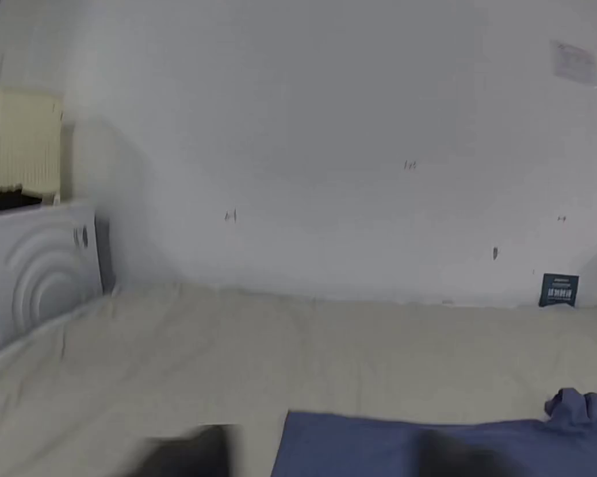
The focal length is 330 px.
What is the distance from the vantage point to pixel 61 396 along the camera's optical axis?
46.5 centimetres

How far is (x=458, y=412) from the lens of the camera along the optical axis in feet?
1.457

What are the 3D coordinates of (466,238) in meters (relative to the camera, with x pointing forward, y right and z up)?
(1.063, 0.594, 0.012)

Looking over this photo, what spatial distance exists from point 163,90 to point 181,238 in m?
0.626

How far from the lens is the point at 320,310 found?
3.109 feet

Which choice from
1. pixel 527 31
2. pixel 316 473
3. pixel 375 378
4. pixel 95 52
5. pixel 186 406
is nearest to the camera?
pixel 316 473

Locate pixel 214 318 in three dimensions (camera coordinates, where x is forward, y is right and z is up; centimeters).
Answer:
(86.8, -23.4, -21.6)

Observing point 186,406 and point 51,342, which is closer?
point 186,406

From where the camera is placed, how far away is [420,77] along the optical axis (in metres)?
1.022

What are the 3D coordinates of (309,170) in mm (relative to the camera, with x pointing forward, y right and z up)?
(1150, 37, 242)

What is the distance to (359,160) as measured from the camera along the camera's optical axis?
1.110 meters

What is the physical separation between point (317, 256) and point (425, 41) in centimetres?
89.0

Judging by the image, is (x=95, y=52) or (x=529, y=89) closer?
(x=529, y=89)

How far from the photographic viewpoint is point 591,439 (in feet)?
0.985

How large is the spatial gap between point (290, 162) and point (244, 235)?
320mm

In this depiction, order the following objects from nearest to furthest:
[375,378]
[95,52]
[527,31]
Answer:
[375,378]
[527,31]
[95,52]

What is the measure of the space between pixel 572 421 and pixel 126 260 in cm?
161.3

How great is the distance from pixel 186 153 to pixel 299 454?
1158 millimetres

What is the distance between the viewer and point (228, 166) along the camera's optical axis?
1.211m

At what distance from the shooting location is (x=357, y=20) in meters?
1.032

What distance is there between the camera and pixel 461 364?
60.1cm

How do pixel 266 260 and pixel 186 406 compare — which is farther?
pixel 266 260

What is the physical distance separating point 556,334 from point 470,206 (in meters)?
0.526
